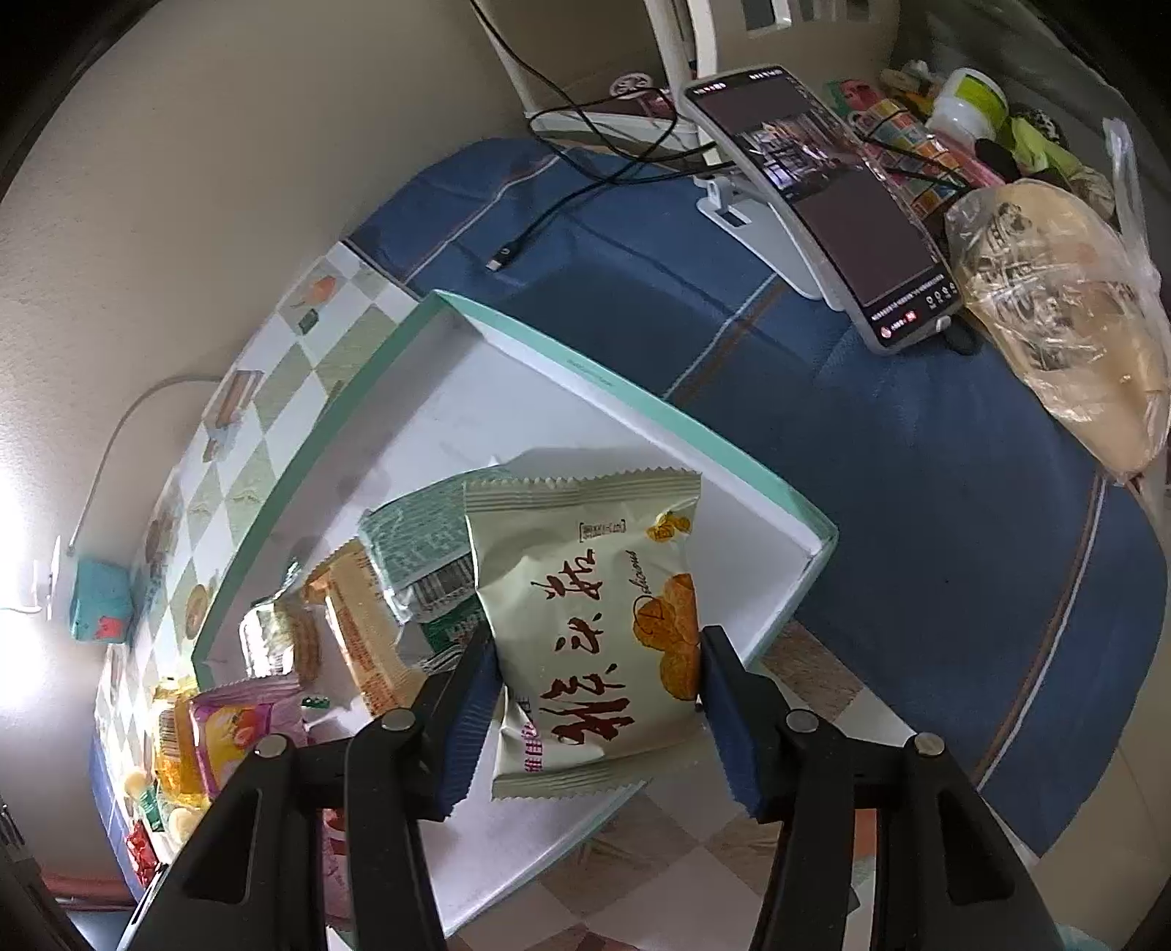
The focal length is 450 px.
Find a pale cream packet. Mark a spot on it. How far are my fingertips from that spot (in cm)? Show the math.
Where the fingertips would meet: pixel (596, 639), depth ≈ 12.9 cm
Pale cream packet: pixel (583, 582), depth ≈ 11.0 cm
Ahead = object depth − fingertip depth = 11.0 − 12.9 = -1.9 cm
Right of the fingertips ≈ -0.3 cm
Down from the fingertips ≈ -2.0 cm
Straight-line distance = √(ahead² + right² + down²) = √((-1.9)² + (-0.3)² + (-2.0)²) = 2.8 cm
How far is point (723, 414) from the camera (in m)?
0.182
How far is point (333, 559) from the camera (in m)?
0.176
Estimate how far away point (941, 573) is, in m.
0.138
